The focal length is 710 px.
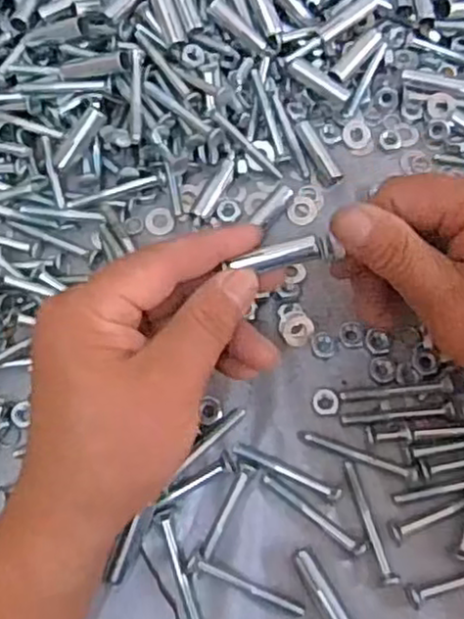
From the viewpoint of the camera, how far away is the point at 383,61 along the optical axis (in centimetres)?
40.5

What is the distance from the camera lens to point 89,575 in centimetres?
28.0

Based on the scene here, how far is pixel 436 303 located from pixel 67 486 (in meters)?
0.157

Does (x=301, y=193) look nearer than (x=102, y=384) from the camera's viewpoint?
No

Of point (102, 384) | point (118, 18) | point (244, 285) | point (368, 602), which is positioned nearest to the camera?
point (102, 384)

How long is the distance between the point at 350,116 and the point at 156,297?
7.32 inches

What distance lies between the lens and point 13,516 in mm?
277

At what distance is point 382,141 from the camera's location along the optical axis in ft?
1.305

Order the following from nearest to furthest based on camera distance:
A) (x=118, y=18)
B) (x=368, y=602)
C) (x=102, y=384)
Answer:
(x=102, y=384), (x=368, y=602), (x=118, y=18)

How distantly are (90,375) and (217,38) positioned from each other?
0.227m

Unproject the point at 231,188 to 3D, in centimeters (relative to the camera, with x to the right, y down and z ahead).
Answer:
(0.0, -7.0, 39.8)

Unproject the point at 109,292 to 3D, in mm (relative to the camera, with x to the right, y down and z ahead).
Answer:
(-47, -7, 272)

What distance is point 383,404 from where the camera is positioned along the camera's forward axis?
1.189 feet

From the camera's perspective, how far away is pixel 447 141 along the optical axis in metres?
0.396

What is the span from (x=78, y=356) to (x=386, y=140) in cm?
22.8

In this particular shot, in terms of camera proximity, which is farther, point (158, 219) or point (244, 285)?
point (158, 219)

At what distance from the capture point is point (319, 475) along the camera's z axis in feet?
1.156

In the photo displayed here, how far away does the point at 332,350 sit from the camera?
14.51 inches

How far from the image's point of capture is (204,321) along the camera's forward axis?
0.281m

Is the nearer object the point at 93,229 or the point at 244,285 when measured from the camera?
the point at 244,285

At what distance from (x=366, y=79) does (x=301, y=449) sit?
212 mm

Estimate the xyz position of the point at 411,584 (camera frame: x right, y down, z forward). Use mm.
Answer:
(82, 123, 332)

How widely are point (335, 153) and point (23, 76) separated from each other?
0.186m
